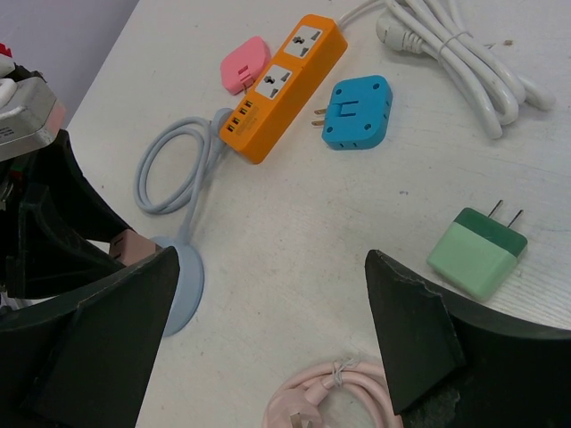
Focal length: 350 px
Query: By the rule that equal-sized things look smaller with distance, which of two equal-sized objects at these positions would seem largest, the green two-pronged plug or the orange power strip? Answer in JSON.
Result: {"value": "the green two-pronged plug"}
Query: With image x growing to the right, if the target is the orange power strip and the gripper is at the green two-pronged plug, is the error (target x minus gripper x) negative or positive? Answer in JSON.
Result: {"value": "negative"}
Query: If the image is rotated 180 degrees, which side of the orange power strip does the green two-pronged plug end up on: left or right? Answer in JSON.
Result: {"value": "left"}
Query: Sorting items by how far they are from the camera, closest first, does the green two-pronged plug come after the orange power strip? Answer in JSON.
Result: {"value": "no"}
